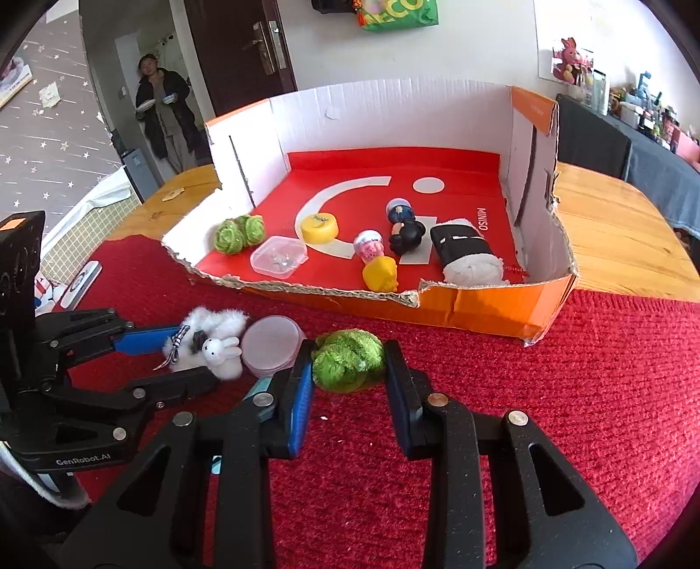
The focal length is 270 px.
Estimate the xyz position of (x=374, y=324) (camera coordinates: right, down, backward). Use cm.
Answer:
(1.6, 2.7, -15.6)

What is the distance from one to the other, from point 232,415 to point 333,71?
1.450 meters

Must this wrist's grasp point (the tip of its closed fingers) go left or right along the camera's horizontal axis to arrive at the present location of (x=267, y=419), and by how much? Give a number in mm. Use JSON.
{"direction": "left", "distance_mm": 25}

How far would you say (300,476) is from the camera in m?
0.102

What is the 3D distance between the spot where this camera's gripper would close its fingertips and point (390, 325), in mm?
35

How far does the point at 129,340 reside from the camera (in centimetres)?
12.9

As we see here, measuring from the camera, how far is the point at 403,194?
0.822 feet

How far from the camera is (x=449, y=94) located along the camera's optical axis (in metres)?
0.208

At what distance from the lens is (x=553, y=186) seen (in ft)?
0.401

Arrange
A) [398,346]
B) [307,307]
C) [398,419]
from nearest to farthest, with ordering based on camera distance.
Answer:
1. [398,419]
2. [398,346]
3. [307,307]

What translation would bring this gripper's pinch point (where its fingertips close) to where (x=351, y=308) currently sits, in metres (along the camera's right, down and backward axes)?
(0.001, -0.021, -0.015)

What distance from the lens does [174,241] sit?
195mm

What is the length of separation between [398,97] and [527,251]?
0.648 feet

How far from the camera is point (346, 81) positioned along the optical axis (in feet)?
3.537

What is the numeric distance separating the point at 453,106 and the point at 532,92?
0.343ft

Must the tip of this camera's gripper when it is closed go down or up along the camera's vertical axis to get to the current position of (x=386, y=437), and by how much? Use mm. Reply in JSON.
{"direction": "down", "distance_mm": 38}

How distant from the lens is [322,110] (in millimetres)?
266

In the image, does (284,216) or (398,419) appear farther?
(284,216)

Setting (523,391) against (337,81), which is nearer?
(523,391)

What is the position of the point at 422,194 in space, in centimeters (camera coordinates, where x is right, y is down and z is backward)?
(7.2, -8.1, -24.5)

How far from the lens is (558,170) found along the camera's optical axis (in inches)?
10.70

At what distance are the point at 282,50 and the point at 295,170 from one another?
35.96 inches

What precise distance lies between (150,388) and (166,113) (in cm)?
256.5

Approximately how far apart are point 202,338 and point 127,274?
21.7cm

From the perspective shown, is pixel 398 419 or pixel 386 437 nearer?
pixel 398 419

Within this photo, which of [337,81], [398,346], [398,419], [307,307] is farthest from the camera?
[337,81]

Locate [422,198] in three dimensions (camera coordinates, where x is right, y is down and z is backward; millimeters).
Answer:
(71, -77, -242)
